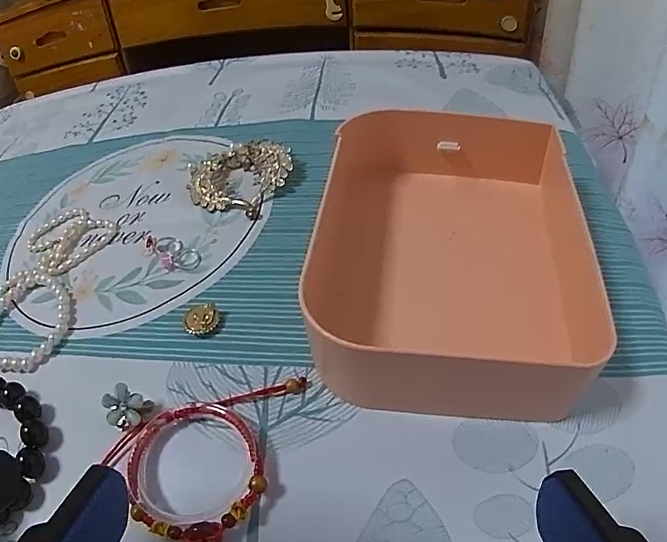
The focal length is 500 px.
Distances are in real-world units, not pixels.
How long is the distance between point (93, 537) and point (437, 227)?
24.5cm

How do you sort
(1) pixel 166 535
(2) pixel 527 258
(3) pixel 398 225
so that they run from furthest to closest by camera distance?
(3) pixel 398 225 > (2) pixel 527 258 > (1) pixel 166 535

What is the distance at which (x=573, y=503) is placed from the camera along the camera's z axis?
0.275 feet

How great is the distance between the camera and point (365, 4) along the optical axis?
2.746 ft

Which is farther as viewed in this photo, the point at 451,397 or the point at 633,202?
the point at 633,202

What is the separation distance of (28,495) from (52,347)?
0.292ft

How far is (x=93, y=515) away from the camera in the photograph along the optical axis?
0.08 m

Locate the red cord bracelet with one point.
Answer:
(200, 470)

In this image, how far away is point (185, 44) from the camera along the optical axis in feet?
3.05

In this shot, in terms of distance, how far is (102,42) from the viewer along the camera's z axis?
92.7 cm

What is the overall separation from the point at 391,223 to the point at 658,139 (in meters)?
0.34

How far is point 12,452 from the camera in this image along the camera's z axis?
20.1 centimetres

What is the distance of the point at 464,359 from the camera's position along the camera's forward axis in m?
0.17

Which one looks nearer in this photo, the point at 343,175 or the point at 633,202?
the point at 343,175

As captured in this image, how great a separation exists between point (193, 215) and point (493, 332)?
199mm

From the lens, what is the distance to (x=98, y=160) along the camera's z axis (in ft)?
1.26

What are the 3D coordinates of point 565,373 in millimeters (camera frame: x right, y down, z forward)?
(87, 36, 168)

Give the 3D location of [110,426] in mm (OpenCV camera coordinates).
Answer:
(-107, 71, 210)

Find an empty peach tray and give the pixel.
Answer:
[460, 348]
